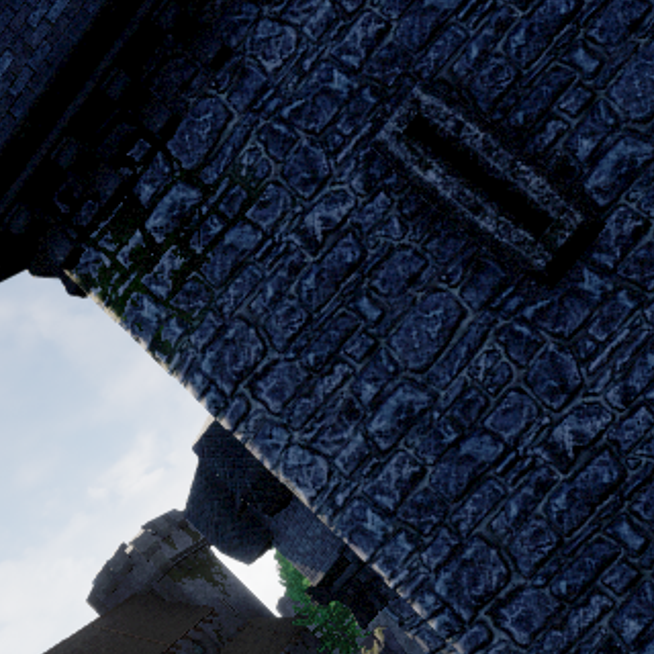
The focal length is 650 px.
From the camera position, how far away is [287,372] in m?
7.61

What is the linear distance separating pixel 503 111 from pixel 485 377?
9.37ft

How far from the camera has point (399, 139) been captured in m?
6.88

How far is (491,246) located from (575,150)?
1.33 metres

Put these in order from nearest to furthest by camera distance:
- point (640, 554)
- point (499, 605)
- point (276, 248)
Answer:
point (640, 554) → point (499, 605) → point (276, 248)

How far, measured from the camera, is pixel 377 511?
7259mm

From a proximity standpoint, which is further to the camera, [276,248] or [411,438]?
[276,248]

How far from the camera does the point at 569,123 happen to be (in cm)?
648

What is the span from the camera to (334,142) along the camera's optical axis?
24.2 ft

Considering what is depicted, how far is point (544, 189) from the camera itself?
20.9 feet

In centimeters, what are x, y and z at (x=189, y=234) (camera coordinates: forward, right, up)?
(802, -156, 111)

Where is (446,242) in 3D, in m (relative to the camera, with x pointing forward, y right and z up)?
(6.95, 1.33, 0.93)

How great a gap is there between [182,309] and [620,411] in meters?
5.06

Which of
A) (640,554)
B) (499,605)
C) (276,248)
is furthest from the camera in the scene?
(276,248)

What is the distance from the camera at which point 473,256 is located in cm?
685

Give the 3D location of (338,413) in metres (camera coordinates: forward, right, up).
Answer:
(7.40, 0.17, -0.96)

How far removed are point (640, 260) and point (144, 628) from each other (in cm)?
5228

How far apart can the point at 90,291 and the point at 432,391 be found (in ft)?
14.7

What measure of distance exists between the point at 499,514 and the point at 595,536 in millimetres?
998

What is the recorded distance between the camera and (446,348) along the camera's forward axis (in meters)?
6.97

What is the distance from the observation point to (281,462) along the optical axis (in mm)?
7749

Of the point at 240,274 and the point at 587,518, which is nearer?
the point at 587,518

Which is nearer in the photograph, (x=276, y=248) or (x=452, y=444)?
(x=452, y=444)
